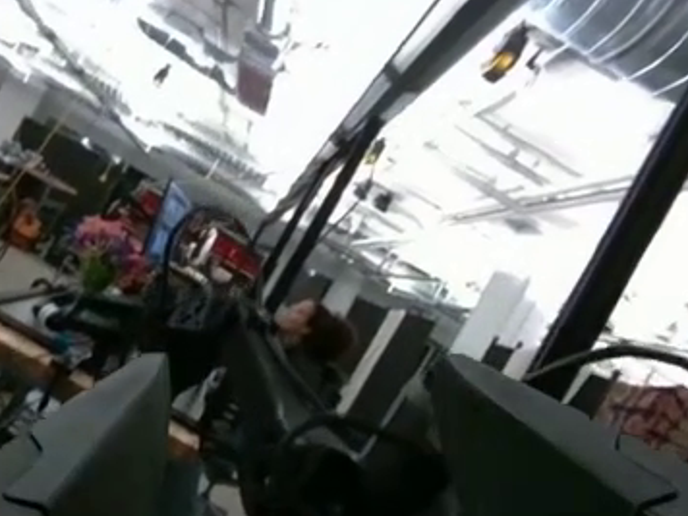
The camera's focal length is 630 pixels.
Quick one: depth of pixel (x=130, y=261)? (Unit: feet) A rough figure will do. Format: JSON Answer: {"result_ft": 7}
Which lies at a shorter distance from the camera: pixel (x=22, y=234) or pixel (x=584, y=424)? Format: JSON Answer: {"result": "pixel (x=584, y=424)"}
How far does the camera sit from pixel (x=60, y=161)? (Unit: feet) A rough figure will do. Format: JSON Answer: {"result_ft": 18}
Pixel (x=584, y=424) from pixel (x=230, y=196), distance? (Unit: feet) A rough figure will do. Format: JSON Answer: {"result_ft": 18}
